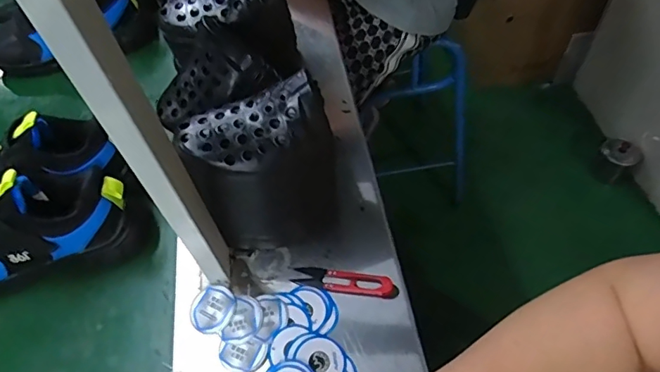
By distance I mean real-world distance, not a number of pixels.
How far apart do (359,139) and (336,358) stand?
281 mm

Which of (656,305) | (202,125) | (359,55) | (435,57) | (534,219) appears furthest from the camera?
(534,219)

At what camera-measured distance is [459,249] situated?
1649 mm

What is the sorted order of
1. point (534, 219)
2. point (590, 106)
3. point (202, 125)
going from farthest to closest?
point (590, 106) > point (534, 219) > point (202, 125)

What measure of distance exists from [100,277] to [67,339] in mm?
74

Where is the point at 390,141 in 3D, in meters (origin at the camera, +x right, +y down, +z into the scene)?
(0.207, -0.154, 1.664)

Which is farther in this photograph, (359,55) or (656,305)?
(359,55)

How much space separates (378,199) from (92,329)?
348 millimetres

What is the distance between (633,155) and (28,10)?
4.959 feet

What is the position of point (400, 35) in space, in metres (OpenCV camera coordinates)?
(0.125, -0.266, 0.857)

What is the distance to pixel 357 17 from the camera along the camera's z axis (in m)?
0.861

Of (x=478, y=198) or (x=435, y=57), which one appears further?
(x=478, y=198)

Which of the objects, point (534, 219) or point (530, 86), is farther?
point (530, 86)

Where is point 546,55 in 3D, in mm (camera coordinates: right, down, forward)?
(752, -454, 1680)

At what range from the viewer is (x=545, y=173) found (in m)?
1.497

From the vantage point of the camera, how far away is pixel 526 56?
1695mm

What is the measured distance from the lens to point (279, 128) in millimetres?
437

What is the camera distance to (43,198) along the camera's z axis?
1.797 ft

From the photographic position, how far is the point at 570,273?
1527 mm

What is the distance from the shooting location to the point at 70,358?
0.505m

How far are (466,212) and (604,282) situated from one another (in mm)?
1315

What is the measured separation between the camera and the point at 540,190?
1514 millimetres

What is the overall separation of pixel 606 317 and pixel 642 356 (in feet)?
0.113
